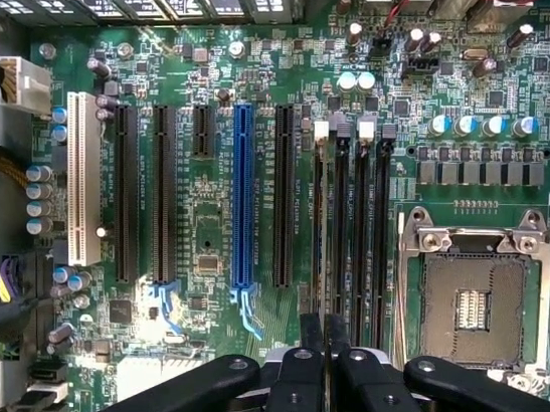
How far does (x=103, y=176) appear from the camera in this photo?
0.682ft

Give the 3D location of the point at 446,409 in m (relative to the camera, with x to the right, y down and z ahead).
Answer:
(0.042, 0.050, 0.094)

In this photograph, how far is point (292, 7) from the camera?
0.183 meters

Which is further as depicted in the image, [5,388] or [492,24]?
[5,388]

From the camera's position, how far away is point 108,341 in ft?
0.690

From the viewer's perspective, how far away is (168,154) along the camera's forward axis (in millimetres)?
200

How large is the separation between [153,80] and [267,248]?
0.341ft

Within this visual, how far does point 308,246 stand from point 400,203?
5.1 cm

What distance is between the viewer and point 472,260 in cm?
19.1

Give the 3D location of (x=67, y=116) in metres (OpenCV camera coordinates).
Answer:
(-0.104, -0.045, 0.202)

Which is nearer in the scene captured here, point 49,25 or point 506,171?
point 506,171

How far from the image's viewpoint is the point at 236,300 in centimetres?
18.8

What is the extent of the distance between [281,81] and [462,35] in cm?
9.1

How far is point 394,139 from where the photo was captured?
0.176m

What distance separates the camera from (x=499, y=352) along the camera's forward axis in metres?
0.191

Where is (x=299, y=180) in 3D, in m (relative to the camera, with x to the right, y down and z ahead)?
(0.012, -0.013, 0.199)

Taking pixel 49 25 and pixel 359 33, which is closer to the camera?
pixel 359 33

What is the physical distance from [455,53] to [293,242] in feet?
0.402

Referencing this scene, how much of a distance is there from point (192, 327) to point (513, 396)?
0.157 meters

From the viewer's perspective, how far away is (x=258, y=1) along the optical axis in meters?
0.178

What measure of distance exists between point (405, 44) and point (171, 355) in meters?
0.195
